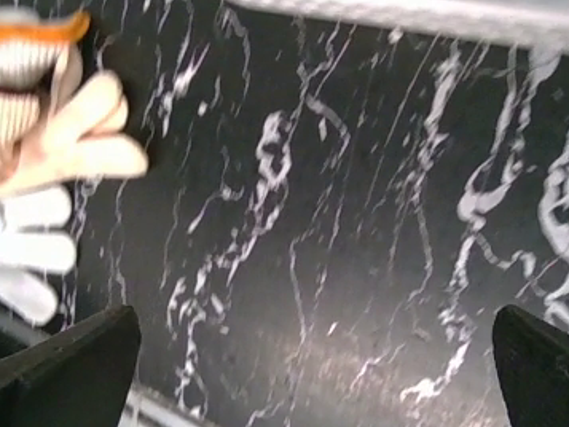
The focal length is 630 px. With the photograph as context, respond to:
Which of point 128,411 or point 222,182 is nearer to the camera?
point 222,182

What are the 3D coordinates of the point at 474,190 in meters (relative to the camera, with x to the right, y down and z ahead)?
(0.096, -0.012, 0.310)

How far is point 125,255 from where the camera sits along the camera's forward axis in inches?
17.54

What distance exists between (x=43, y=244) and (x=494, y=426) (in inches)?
13.80

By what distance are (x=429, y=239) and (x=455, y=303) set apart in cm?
3.5

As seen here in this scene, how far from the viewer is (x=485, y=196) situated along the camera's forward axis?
1.008 ft

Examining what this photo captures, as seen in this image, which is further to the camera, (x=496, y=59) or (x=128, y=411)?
(x=128, y=411)

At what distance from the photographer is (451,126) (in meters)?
0.317

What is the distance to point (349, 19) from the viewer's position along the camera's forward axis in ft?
1.142

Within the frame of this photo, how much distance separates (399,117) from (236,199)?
0.382ft

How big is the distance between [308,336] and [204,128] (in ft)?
0.487

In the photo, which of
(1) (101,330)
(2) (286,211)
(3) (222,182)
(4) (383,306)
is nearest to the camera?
(1) (101,330)

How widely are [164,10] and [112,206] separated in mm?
140

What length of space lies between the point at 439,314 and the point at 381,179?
3.10 inches

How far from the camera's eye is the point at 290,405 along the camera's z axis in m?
0.369

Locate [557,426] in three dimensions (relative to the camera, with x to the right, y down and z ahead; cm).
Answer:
(4.8, 3.7, 10.5)

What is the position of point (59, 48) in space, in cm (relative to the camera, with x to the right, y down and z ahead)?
(-15.7, -11.5, 45.1)

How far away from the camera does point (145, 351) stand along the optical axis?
435 mm

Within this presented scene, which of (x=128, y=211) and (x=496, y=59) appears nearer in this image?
(x=496, y=59)

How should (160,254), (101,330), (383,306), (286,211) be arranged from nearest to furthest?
(101,330) < (383,306) < (286,211) < (160,254)

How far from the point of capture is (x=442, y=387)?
31.8 centimetres

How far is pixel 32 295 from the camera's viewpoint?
48.8 cm

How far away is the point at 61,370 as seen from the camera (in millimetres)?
107
